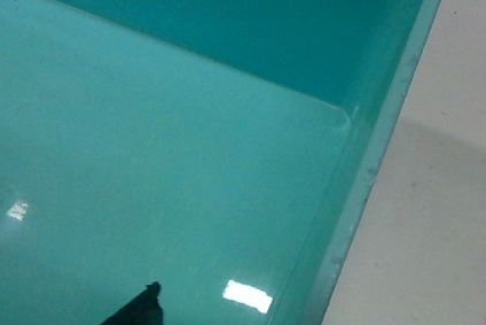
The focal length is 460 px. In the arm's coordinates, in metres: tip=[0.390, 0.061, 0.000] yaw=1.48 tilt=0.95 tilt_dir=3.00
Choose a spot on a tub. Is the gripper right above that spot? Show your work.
Tub: at (216, 10)
Going straight down, the gripper lands at: (343, 305)
Gap right in the image ≈ -0.045 m
Gap up in the image ≈ 0.128 m
Image right, in the arm's axes = (cos(yaw), sin(yaw)) = (cos(1.48), sin(1.48)) = (0.091, 0.996)
Image up, in the arm's axes = (-sin(yaw), cos(yaw)) = (-0.996, 0.091)
Move = gap right × image right + gap up × image up = -0.045 × (0.091, 0.996) + 0.128 × (-0.996, 0.091) = (-0.132, -0.033) m
New position = tip + move = (0.390, 0.061) + (-0.132, -0.033) = (0.258, 0.028) m
Distance to move = √((-0.132)² + (-0.033)²) = 0.136 m
Lined up (within 0.02 m)? 0.136 ≥ 0.02, so no
